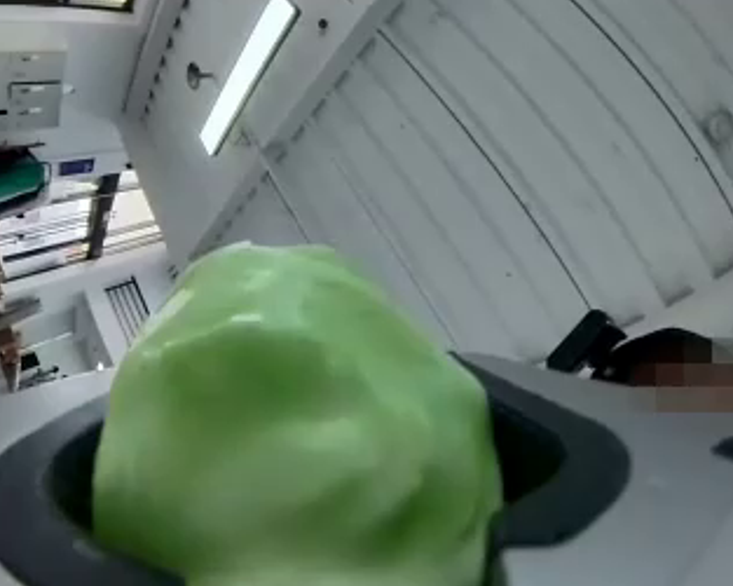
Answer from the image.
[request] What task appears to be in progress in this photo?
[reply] Gripping or handling a rounded object
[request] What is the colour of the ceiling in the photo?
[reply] The ceiling is white.
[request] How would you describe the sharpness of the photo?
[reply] The photo is rather soft and blurry, with little fine detail visible.
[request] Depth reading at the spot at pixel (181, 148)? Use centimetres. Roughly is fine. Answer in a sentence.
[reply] The picture puts the spot at pixel (181, 148) at a depth of 283 centimetres.
